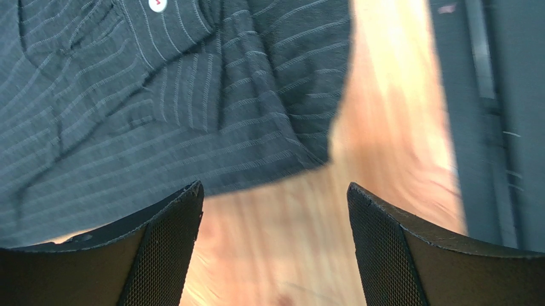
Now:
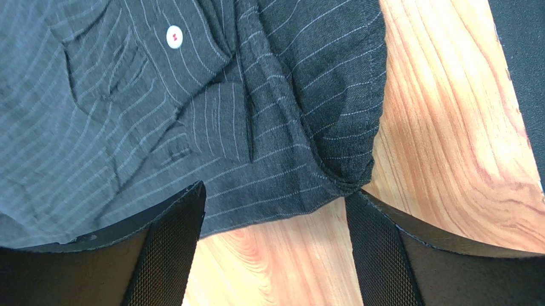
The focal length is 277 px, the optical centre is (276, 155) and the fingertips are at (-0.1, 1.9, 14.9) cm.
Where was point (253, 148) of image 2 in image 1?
[221, 119]
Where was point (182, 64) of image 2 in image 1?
[162, 28]
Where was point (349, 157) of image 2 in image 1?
[309, 134]
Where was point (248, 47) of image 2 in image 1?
[230, 23]
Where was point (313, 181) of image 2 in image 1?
[285, 150]
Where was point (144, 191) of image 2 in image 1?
[91, 159]
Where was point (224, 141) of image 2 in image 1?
[194, 110]
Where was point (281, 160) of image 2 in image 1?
[250, 132]
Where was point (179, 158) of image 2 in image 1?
[138, 126]
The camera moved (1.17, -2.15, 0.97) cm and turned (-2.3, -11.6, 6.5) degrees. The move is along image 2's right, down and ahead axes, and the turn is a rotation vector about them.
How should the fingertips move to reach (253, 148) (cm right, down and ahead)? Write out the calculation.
In image 1: (221, 119)
Lens distortion: small
Without the rotation = (221, 119) rotated by (2.3, 11.6, -6.5) degrees = (273, 112)
Parallax in y = 112 - 148 = -36 px
Pixels from centre = 112 - 155 = -43 px
Depth = (focal length * move down - pixels from centre * move ahead) / parallax = (277 * (-2.15) - (-43) * 0.97) / (-36) = (-595.55 - (-41.71)) / (-36) = -553.84 / (-36) = 15.4 cm
Right of the camera = (x - centre x) * depth / focal length = (253 - 276) * 15.4 / 277 = -1.3 cm
Down from the camera = (y - centre y) * depth / focal length = (148 - 155) * 15.4 / 277 = -0.4 cm
From the fingertips = (right, down, depth) - fingertips = (-1.3, -0.4, 15.4) - (-0.1, 1.9, 14.9) = (-1.2, -2.3, 0.5) cm
Between the fingers? no
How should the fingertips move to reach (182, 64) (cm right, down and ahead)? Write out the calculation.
In image 1: (162, 28)
Lens distortion: small
Without the rotation = (162, 28) rotated by (2.3, 11.6, -6.5) degrees = (209, 33)
Parallax in y = 33 - 64 = -31 px
Pixels from centre = 33 - 155 = -122 px
Depth = (focal length * move down - pixels from centre * move ahead) / parallax = (277 * (-2.15) - (-122) * 0.97) / (-31) = (-595.55 - (-118.34)) / (-31) = -477.21 / (-31) = 15.4 cm
Right of the camera = (x - centre x) * depth / focal length = (182 - 276) * 15.4 / 277 = -5.2 cm
Down from the camera = (y - centre y) * depth / focal length = (64 - 155) * 15.4 / 277 = -5.1 cm
From the fingertips = (right, down, depth) - fingertips = (-5.2, -5.1, 15.4) - (-0.1, 1.9, 14.9) = (-5.1, -7.0, 0.5) cm
Between the fingers? no
